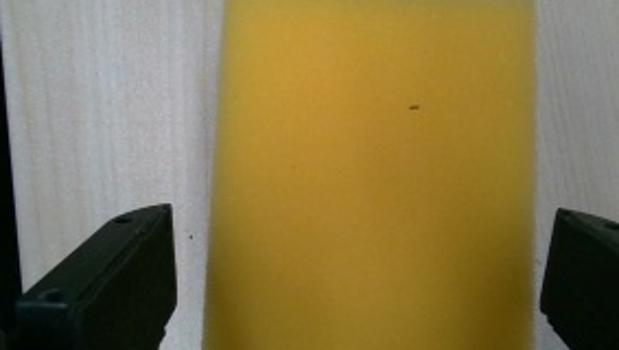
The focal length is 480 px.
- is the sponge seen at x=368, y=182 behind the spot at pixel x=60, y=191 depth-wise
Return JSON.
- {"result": false}
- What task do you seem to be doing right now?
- I seem to be lining up my open gripper to pick up a yellow block-like object.
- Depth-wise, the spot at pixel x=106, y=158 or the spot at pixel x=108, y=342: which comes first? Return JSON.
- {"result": "spot at pixel x=108, y=342"}
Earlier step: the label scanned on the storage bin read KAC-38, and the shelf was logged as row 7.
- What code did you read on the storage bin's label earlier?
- KAC-38
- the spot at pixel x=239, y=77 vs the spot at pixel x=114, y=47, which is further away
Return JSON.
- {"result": "spot at pixel x=114, y=47"}
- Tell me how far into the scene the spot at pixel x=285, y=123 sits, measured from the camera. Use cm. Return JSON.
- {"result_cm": 10.2}
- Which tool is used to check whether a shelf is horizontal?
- A spirit level
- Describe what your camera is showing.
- A yellow-orange block-like object with a small dark speck on it sits on a pale wood-grain surface, between two black gripper fingers.
